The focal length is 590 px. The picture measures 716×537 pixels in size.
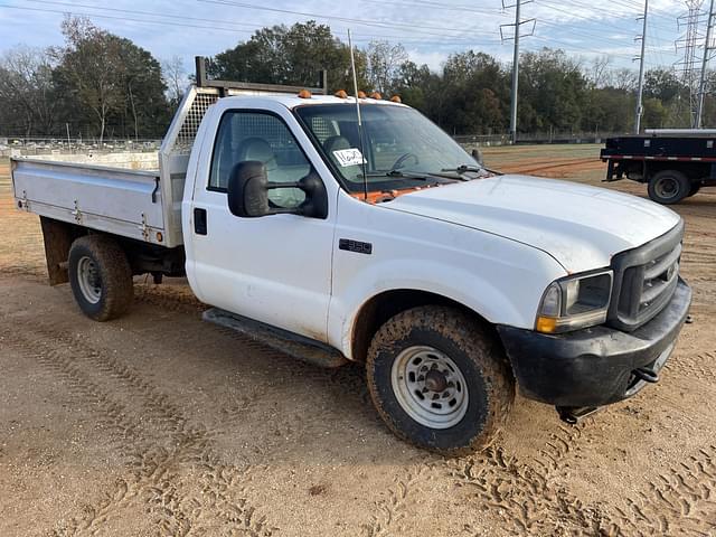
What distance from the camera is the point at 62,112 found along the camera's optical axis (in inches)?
2625

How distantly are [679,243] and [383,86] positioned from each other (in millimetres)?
74776

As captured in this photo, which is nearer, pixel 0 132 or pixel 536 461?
pixel 536 461

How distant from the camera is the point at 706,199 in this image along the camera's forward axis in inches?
561

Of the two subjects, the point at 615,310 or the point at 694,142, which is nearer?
the point at 615,310

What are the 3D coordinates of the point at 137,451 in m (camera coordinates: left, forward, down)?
(1.33, 3.53, 1.10)

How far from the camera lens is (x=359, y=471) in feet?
10.8

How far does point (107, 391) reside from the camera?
14.1ft

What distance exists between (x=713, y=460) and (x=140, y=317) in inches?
197

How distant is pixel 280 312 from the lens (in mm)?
3900

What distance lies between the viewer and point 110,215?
202 inches

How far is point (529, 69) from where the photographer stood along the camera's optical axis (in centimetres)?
7769

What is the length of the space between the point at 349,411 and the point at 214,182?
1851 mm

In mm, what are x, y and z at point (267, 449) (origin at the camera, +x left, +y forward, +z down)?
(542, 3529, 1087)

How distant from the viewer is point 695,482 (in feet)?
10.3

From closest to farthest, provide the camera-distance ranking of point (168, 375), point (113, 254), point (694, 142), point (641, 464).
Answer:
point (641, 464) < point (168, 375) < point (113, 254) < point (694, 142)

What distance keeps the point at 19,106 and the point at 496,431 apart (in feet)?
260

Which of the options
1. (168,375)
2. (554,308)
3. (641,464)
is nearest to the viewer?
(554,308)

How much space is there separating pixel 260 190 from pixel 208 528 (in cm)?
173

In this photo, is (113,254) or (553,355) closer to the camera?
(553,355)

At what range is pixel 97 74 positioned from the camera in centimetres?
6100

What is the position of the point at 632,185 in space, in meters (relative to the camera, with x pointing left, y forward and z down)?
(-8.16, 17.42, -2.48)

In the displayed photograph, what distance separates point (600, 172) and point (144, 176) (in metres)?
19.5
